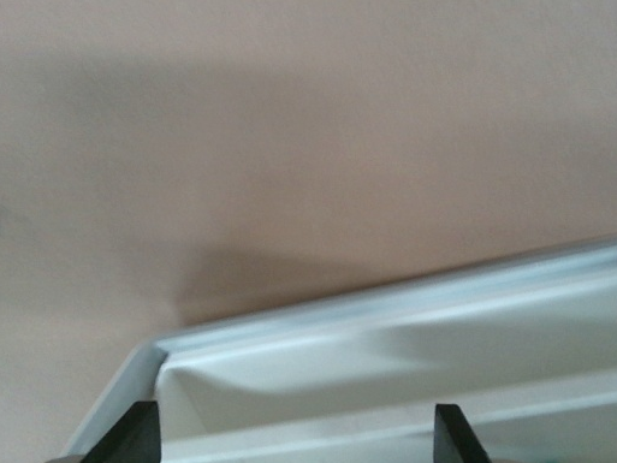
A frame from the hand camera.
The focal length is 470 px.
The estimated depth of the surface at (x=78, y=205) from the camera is 254 mm.
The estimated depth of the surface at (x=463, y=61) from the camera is 199 mm.
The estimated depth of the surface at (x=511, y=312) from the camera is 217 mm.
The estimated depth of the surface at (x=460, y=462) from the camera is 117 mm.
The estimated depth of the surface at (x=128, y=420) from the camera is 133 mm.
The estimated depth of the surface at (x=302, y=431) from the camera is 175 mm.
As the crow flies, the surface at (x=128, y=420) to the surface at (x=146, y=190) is 139 mm.
